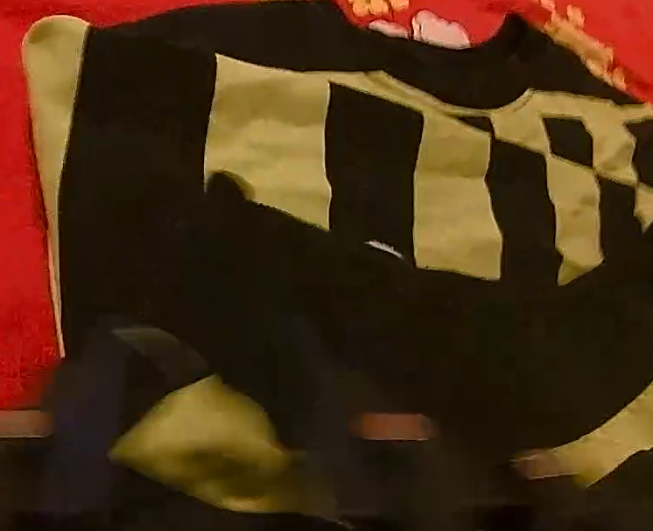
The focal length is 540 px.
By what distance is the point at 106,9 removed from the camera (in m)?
0.194

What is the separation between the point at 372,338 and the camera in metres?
0.170

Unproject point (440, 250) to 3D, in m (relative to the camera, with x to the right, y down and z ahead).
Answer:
(0.044, -0.005, 0.201)

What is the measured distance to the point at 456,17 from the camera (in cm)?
29.8

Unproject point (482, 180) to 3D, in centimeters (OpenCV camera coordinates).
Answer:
(6.9, -3.5, 22.6)

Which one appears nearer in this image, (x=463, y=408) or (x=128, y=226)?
(x=128, y=226)

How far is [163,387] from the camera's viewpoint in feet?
0.416

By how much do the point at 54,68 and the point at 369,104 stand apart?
11.3cm

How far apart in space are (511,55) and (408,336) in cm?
19.9

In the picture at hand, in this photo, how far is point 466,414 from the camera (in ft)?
0.574

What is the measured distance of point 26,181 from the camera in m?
0.159

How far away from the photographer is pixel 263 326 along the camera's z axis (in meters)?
0.149

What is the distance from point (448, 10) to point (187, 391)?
27.3 cm

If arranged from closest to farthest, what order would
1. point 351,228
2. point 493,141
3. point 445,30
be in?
point 351,228
point 493,141
point 445,30

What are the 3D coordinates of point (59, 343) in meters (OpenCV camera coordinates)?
(-0.078, 0.025, 0.145)

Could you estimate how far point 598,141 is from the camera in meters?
0.289

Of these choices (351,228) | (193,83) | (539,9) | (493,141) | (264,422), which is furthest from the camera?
(539,9)

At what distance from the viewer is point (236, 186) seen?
16.0cm

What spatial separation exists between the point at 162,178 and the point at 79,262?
0.035 meters

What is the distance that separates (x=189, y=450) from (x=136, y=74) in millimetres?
112

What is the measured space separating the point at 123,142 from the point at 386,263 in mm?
95

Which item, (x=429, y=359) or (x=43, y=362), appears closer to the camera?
(x=43, y=362)

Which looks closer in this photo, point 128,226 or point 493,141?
point 128,226
